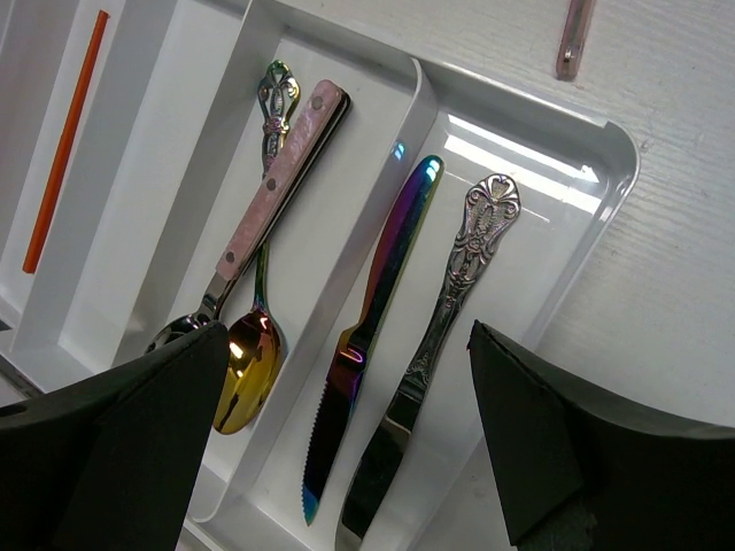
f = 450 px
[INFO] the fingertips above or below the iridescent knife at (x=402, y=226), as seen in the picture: below
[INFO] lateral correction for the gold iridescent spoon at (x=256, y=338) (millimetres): left by 55
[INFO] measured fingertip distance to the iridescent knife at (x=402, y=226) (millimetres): 95
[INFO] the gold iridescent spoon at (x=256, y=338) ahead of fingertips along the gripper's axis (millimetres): 49
